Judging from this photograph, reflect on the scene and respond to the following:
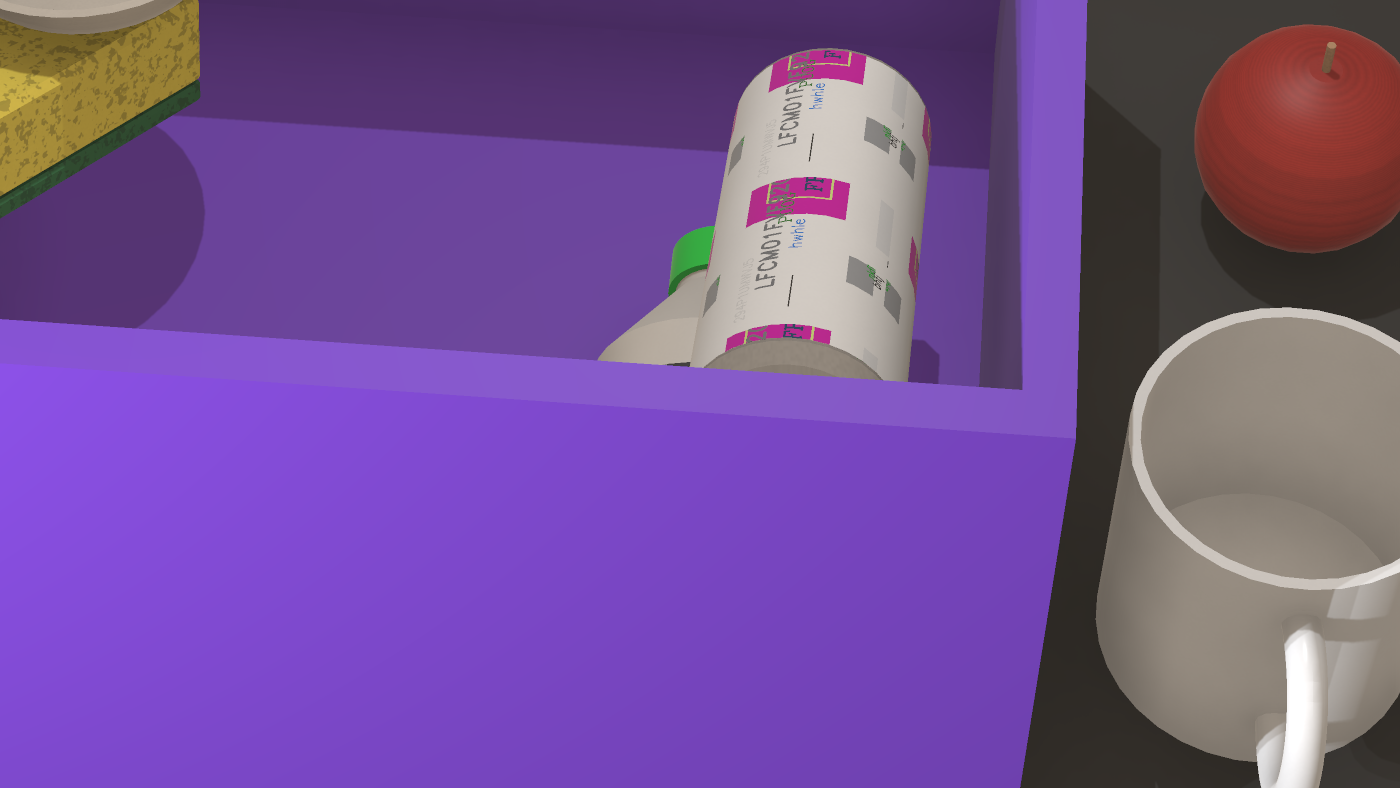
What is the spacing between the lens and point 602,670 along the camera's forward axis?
29.62 inches

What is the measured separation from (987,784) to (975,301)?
0.687 feet

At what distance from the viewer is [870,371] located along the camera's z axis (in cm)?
78.8

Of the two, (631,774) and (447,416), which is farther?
(631,774)

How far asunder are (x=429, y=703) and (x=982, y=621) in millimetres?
135

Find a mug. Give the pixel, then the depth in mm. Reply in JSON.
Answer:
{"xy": [1272, 496], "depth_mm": 913}

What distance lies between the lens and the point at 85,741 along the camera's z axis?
801 millimetres

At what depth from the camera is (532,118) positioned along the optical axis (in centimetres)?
99.2

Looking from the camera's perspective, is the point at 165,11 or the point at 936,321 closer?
the point at 165,11

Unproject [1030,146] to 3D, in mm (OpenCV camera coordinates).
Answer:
(70, -52, 711)

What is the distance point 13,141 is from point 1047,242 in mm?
314

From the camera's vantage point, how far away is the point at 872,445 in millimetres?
671

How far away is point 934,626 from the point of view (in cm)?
72.5

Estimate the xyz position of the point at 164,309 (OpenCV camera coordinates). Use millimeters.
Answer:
(-152, -24, 952)

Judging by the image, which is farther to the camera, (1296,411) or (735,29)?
(735,29)

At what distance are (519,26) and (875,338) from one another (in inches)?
10.03

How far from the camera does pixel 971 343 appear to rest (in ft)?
3.10

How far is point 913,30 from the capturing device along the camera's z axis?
100.1 cm
